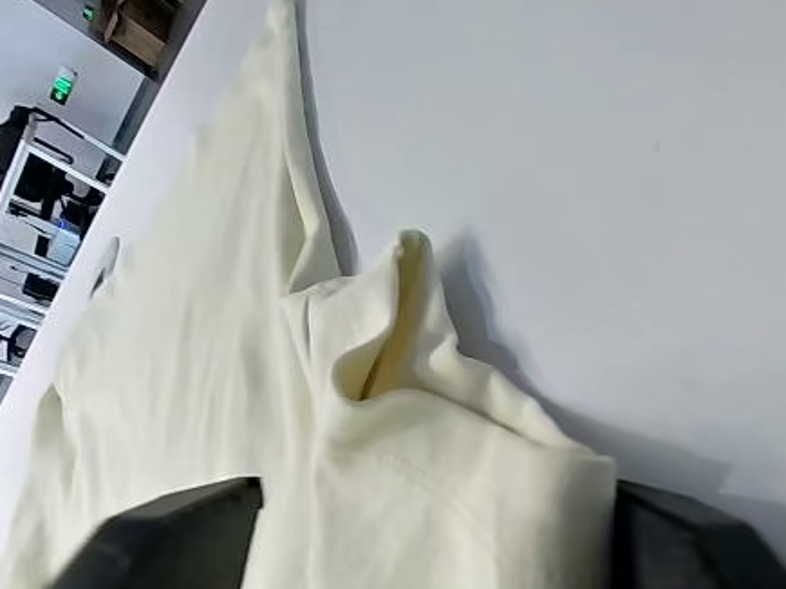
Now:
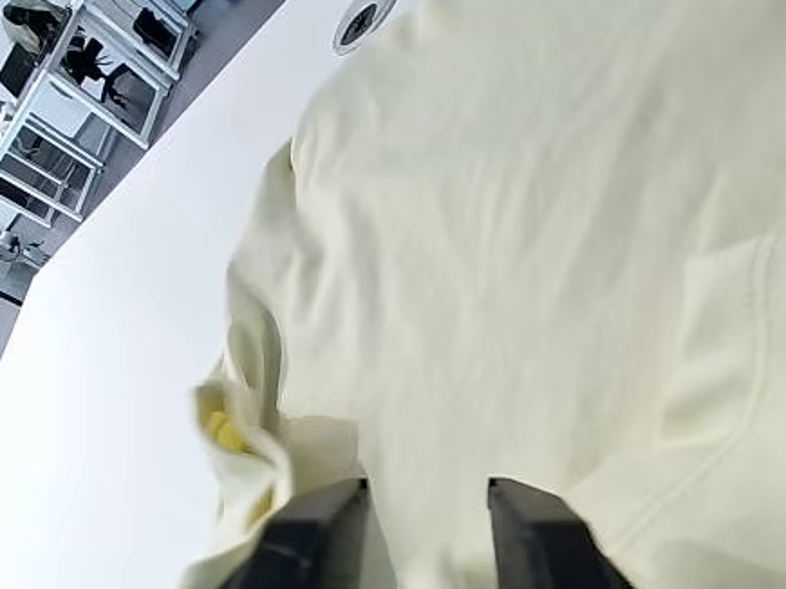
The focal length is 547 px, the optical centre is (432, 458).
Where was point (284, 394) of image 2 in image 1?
[54, 575]
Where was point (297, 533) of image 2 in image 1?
on the gripper
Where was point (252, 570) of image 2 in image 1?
on the gripper
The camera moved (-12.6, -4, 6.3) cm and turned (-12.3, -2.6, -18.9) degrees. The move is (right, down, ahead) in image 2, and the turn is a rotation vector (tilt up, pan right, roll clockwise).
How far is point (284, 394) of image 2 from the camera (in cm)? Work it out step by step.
In image 1: (54, 575)
Lens distortion: small
With the camera's turn undone = (54, 575) rotated by (12.3, 2.6, 18.9) degrees = (91, 336)
Disparity in x = 91 − 284 = -193 px
Pixels from centre = 91 − 432 = -341 px
Depth = (focal length × move right − pixels from centre × move ahead) / disparity = (547 × (-12.6) − (-341) × 6.3) / (-193) = (-6892.2 − (-2148.3)) / (-193) = -4743.9 / (-193) = 24.6 cm
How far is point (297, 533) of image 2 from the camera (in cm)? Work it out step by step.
In image 1: it moves with the camera, so can't triangulate
Estimated depth ≈ 7.5 cm
